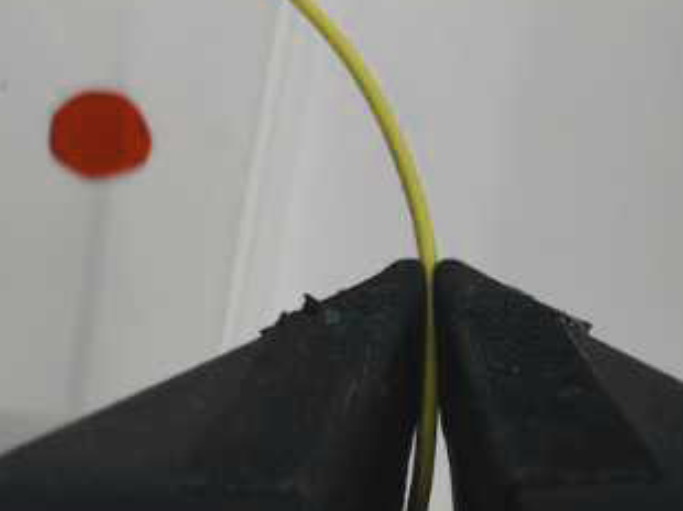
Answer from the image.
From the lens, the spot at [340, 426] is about 3.7 inches away.
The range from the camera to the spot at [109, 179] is 9.2 inches.
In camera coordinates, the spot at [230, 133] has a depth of 9.2 inches.
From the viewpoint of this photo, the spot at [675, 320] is 9.8 inches away.
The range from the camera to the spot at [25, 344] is 9.1 inches.
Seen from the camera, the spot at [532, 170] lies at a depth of 9.9 inches.
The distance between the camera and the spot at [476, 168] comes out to 9.9 inches.
